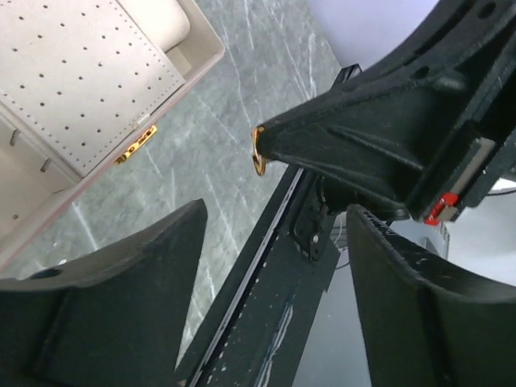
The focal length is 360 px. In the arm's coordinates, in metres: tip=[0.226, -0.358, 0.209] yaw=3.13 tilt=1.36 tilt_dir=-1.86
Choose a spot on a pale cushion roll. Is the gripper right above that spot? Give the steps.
Pale cushion roll: pixel (148, 0)
Spot straight below the gripper: (77, 245)
Gap right in the picture ≈ -0.017 m (measured parallel to the ground, though from here the point appears right of the landing spot)
Gap up in the picture ≈ 0.165 m
Picture right, in the arm's axes = (cos(yaw), sin(yaw)) = (cos(3.13), sin(3.13)) = (-1.000, 0.012)
Picture up, in the arm's axes = (-sin(yaw), cos(yaw)) = (-0.012, -1.000)
Move = gap right × picture right + gap up × picture up = -0.017 × (-1.000, 0.012) + 0.165 × (-0.012, -1.000) = (0.015, -0.165) m
New position = tip + move = (0.226, -0.358) + (0.015, -0.165) = (0.241, -0.523) m
Distance to move = √(0.015² + (-0.165)²) = 0.166 m
Lined up (within 0.02 m)? 0.166 ≥ 0.02, so no
